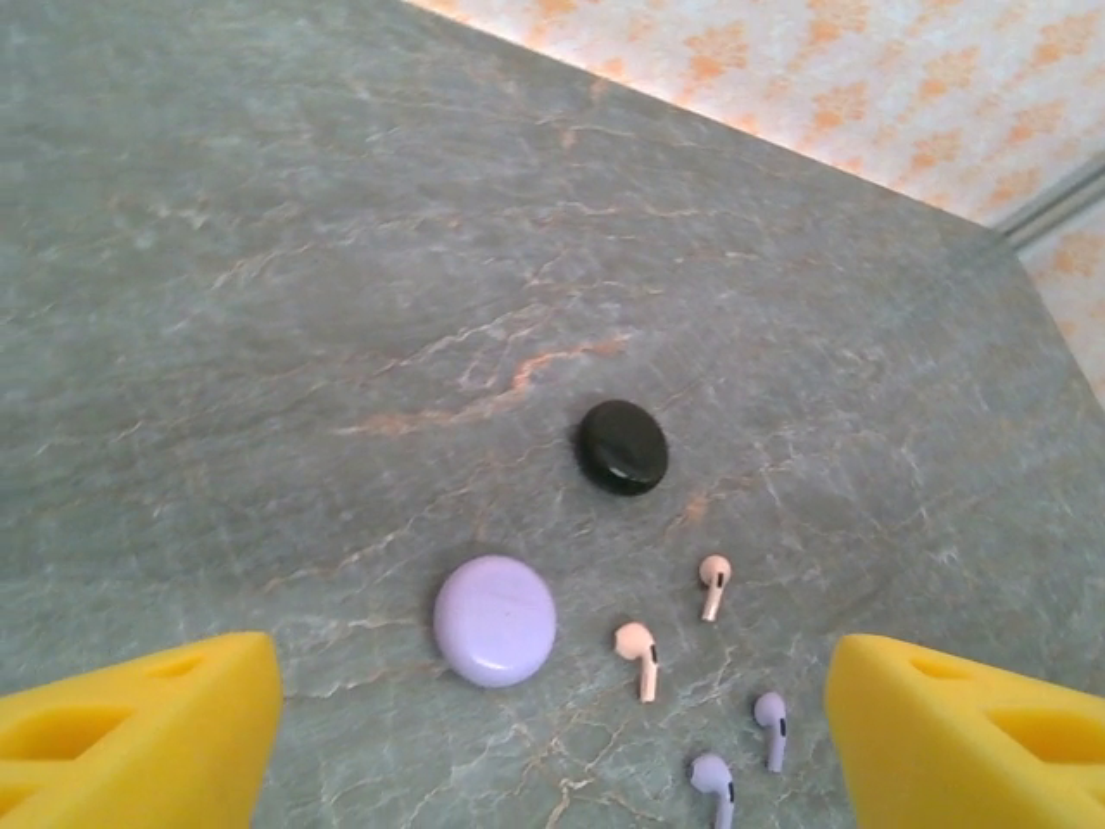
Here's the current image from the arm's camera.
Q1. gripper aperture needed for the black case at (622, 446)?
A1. I'd say 48 mm.

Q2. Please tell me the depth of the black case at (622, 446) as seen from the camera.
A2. Roughly 326 mm.

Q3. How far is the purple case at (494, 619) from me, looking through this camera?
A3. I'd estimate 256 mm.

